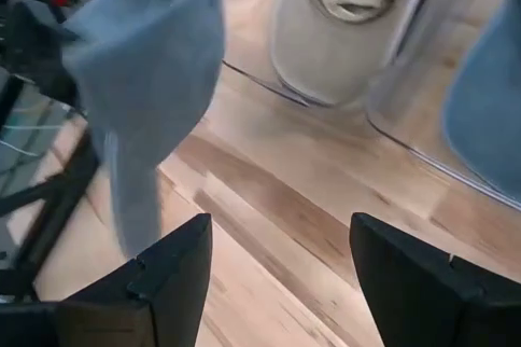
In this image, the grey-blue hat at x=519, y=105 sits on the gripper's right.
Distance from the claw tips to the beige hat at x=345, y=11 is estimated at 31.8 centimeters.
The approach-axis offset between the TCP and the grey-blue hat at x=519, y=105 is 17.4 centimeters.
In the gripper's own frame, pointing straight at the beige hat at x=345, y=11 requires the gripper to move up.
